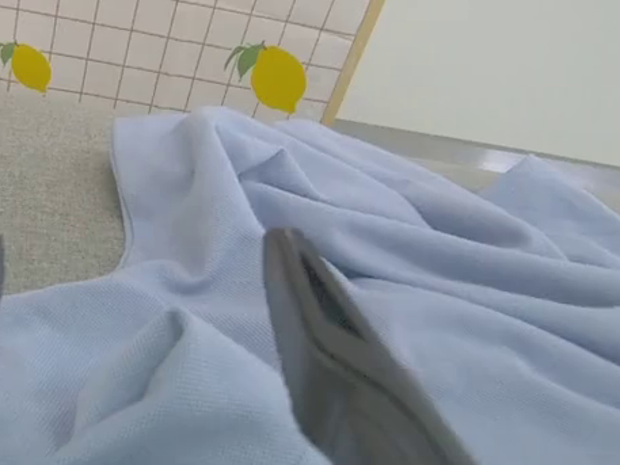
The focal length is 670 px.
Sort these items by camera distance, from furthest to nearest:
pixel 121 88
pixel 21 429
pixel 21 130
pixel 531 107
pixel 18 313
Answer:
pixel 531 107, pixel 121 88, pixel 21 130, pixel 18 313, pixel 21 429

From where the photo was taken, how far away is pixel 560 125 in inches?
52.90

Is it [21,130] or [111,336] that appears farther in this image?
[21,130]

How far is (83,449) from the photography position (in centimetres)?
14.8

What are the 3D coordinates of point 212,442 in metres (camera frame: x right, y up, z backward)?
(-0.022, -0.048, -0.155)

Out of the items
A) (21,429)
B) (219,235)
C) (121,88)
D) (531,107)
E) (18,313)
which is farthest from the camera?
(531,107)

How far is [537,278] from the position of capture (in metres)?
0.305

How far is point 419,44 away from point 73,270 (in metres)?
1.009

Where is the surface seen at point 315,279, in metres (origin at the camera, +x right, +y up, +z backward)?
(0.000, -0.007, -0.102)

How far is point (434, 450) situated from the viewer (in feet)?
0.252

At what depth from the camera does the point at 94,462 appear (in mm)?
148

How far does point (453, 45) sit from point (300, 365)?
115.6 centimetres

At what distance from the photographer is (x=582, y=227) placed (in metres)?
0.409

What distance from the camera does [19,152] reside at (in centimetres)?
29.8

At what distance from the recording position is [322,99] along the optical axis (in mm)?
972

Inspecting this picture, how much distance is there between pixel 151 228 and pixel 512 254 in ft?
0.488

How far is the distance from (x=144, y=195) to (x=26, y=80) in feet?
2.130

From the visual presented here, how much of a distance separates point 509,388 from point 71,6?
2.395 ft

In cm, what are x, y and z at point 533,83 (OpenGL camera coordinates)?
(36.7, 25.8, -127.0)

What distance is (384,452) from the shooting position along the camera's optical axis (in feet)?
0.256

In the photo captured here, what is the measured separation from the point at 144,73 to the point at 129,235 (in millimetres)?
660

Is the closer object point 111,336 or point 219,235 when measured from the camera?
point 111,336

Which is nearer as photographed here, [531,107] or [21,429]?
[21,429]
